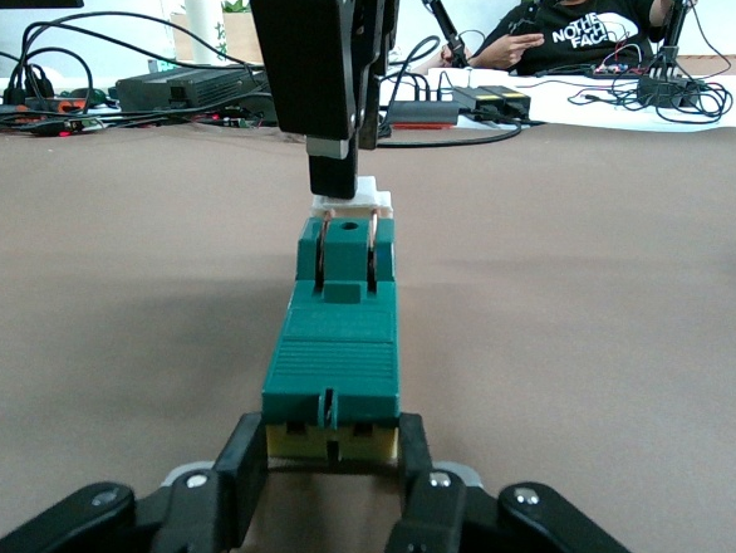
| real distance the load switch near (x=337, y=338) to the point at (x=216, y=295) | 5 in. |
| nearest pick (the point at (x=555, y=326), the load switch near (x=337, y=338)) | The load switch near (x=337, y=338). |
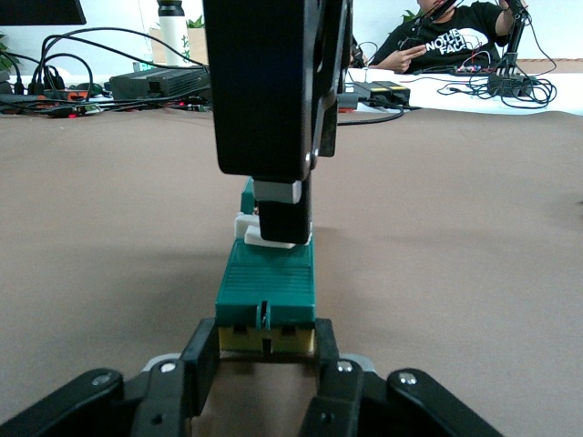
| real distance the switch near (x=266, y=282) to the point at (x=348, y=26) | 5 in. |
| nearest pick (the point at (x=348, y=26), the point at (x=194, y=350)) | The point at (x=194, y=350). |
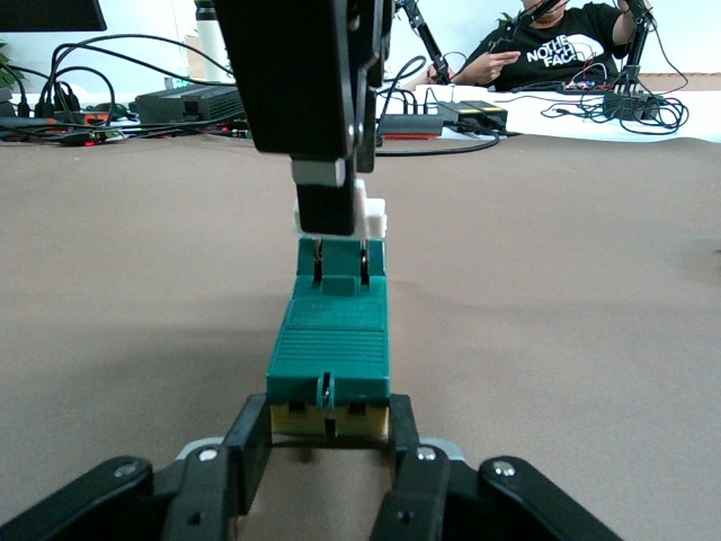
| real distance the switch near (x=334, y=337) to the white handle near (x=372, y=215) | 3 in. |
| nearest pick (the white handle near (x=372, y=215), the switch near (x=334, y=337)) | The switch. |
